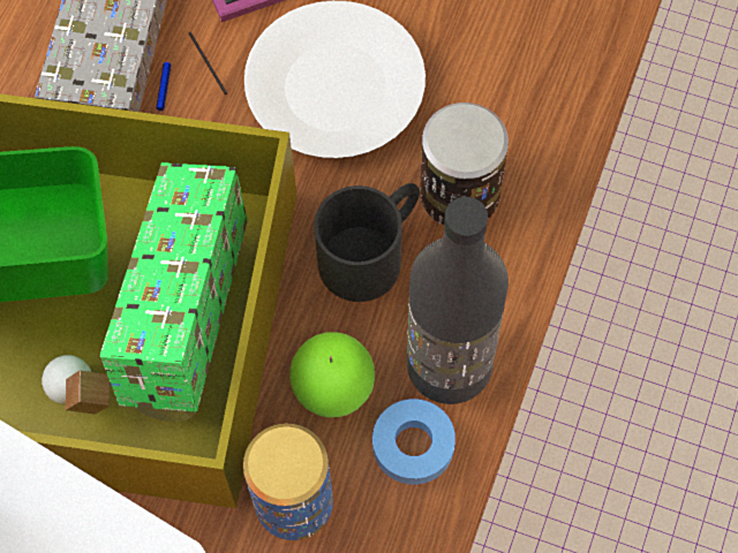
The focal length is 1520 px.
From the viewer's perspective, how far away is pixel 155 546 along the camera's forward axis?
1009 mm

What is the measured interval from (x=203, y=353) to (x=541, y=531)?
881 mm

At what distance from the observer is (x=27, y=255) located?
49.79 inches

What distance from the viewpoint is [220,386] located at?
4.368ft

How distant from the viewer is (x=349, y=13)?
146.4 cm

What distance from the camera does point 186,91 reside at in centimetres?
145.2

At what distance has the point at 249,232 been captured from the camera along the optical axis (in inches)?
54.73

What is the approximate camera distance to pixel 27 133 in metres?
1.36

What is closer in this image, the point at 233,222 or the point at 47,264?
the point at 47,264

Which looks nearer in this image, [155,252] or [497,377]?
[155,252]

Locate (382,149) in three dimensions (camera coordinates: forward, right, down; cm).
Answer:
(142.6, 1.2, -11.9)

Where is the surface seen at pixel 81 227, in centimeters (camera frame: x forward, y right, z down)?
(128.8, -24.3, -4.1)

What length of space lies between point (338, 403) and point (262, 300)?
0.11 metres

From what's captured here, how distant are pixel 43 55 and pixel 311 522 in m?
0.54

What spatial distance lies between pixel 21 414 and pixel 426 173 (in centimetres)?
40.9

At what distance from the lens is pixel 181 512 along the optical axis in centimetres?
129.1
